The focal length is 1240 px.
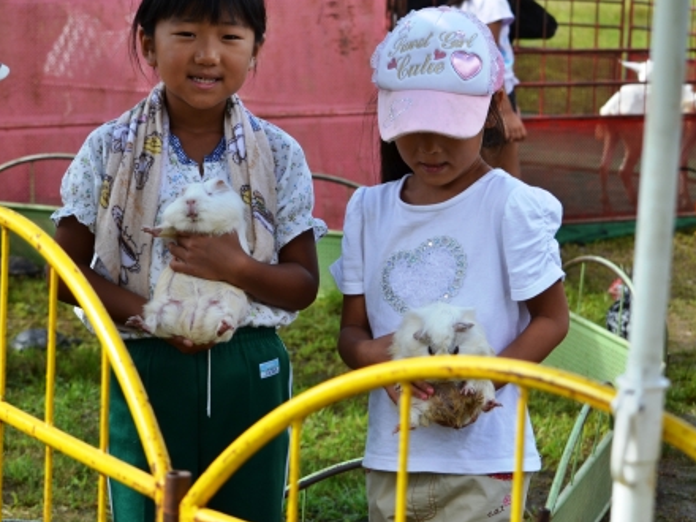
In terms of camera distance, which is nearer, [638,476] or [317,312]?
[638,476]

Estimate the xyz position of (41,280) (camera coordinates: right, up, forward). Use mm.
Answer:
(-1554, -101, 6295)

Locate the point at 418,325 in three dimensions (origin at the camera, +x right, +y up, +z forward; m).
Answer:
(0.12, -0.11, 2.21)

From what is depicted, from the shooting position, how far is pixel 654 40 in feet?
4.32

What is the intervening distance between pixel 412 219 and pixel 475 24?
1.30ft

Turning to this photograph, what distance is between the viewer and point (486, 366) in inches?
60.0

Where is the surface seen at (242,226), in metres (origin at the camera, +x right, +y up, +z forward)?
(-0.20, 0.06, 2.34)

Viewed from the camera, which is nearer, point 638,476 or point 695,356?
point 638,476

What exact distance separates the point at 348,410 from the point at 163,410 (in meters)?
2.49

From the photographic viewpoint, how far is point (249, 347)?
2390 millimetres

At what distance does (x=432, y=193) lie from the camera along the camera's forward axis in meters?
2.43

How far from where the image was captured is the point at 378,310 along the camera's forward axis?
242cm

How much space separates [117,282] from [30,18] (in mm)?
4125

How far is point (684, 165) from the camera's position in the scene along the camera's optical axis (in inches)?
304

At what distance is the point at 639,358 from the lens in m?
1.33

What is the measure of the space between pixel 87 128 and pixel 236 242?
4320 millimetres

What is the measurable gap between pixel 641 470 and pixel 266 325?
1.15 metres

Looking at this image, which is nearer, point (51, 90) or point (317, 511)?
point (317, 511)

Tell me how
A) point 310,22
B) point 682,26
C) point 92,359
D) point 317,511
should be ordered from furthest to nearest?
point 310,22
point 92,359
point 317,511
point 682,26

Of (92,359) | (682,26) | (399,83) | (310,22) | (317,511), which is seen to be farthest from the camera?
(310,22)

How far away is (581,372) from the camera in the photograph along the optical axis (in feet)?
13.6

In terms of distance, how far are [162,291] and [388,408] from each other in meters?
0.49

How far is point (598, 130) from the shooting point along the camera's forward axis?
23.7 ft
